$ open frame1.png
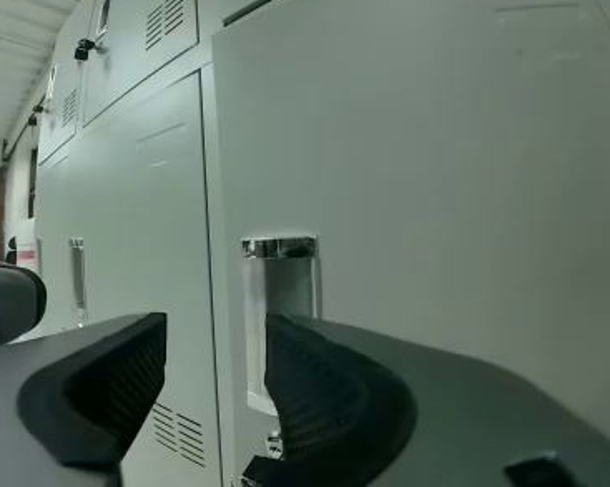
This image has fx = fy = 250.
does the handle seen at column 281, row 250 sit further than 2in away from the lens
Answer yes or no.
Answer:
yes
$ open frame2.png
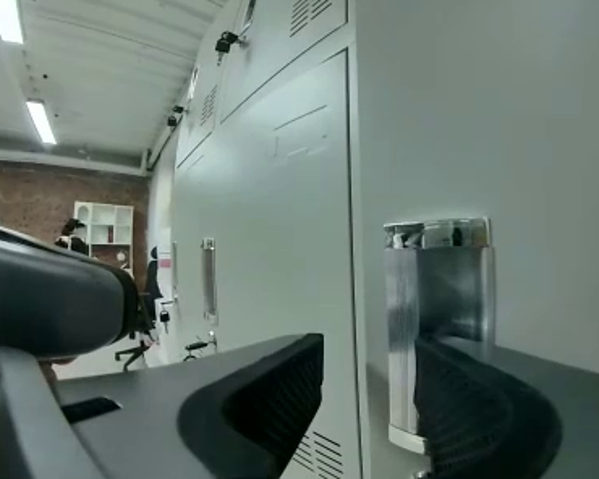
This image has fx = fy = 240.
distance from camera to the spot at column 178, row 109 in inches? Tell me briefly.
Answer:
Close to 21.7in.
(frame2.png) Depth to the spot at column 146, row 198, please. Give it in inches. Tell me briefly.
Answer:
About 167.8in from the camera.
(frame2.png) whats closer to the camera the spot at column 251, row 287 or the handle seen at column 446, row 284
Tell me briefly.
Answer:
The handle seen at column 446, row 284 is closer.
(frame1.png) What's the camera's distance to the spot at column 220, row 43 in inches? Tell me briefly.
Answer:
Estimated at 6.1in.
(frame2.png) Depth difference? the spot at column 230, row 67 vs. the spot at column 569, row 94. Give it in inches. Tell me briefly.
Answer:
About 12.3in further away.
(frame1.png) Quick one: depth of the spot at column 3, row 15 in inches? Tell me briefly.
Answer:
I'd estimate 16.3in.
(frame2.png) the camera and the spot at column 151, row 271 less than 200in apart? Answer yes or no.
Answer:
yes
